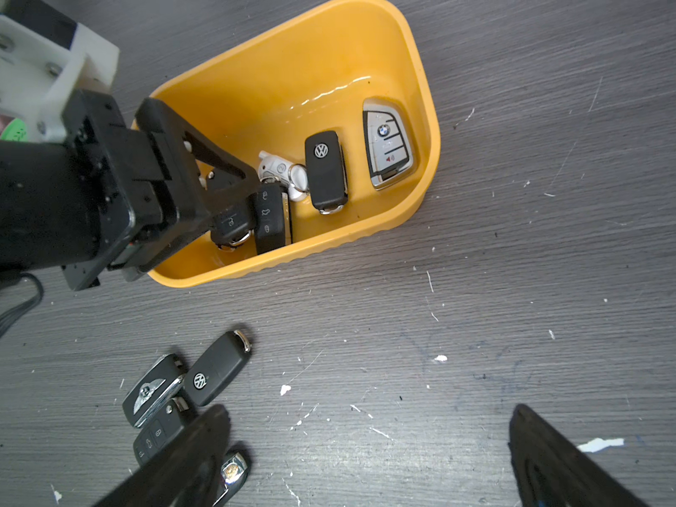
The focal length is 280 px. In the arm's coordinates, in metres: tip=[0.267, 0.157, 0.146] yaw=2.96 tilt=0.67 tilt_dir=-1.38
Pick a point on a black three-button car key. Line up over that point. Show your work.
Black three-button car key: at (232, 224)
Where the gripper would land: (426, 351)
Error right in the image ≈ -0.156 m
Error up in the image ≈ 0.094 m
Image right, in the arm's axes = (cos(yaw), sin(yaw)) = (cos(2.96), sin(2.96)) = (-0.984, 0.181)
Image up, in the arm's axes = (-sin(yaw), cos(yaw)) = (-0.181, -0.984)
Move = error right × image right + error up × image up = -0.156 × (-0.984, 0.181) + 0.094 × (-0.181, -0.984) = (0.136, -0.121) m
Target = tip + move = (0.267, 0.157) + (0.136, -0.121) = (0.403, 0.036) m
Length of the move = √(0.136² + (-0.121)²) = 0.182 m
Lined up to begin with (within 0.02 m)? 0.182 ≥ 0.02, so no
